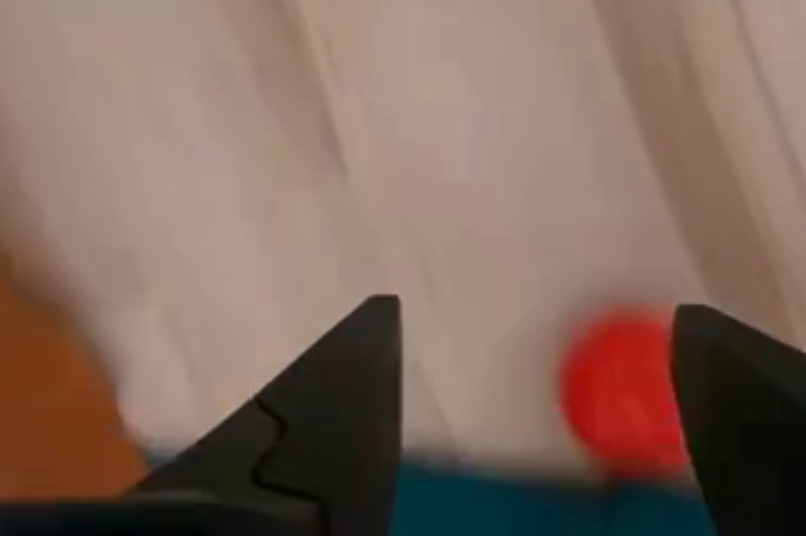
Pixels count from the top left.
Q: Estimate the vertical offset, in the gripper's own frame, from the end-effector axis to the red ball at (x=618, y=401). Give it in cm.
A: You'd move 11 cm down.
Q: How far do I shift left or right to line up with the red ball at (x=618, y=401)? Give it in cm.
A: Roughly 5 cm to the right.
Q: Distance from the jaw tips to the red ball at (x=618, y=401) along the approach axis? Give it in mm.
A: About 144 mm along the axis.
